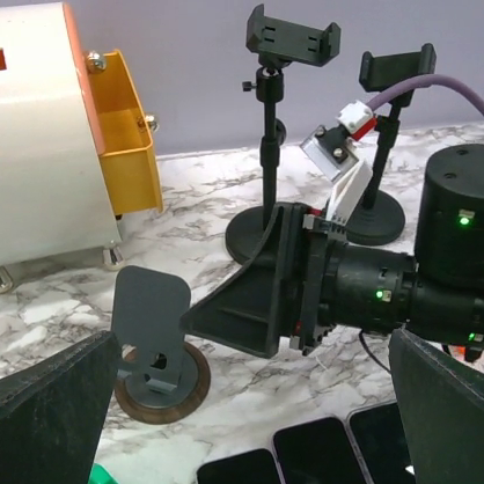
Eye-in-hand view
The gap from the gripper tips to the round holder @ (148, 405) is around 0.31m.
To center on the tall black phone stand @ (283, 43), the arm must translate right.
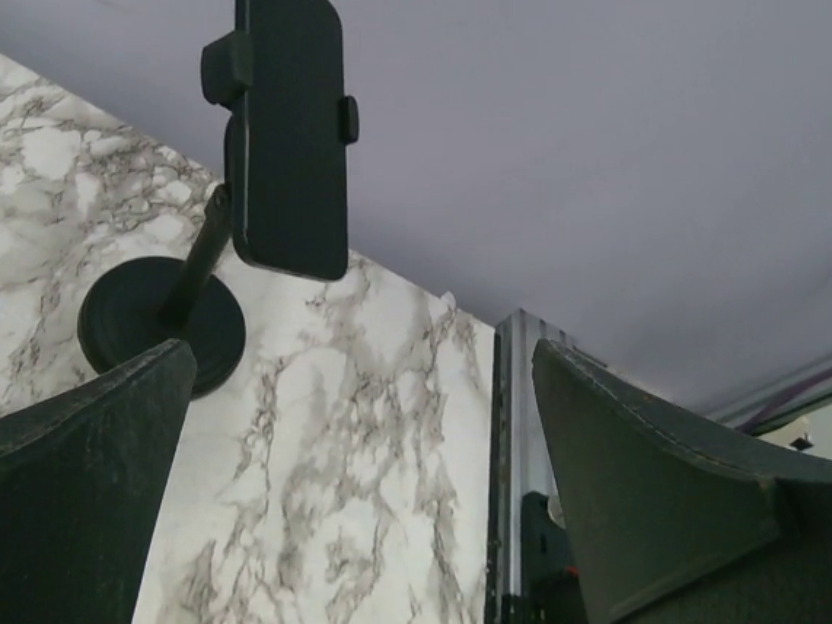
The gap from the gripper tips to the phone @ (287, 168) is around 0.12m.
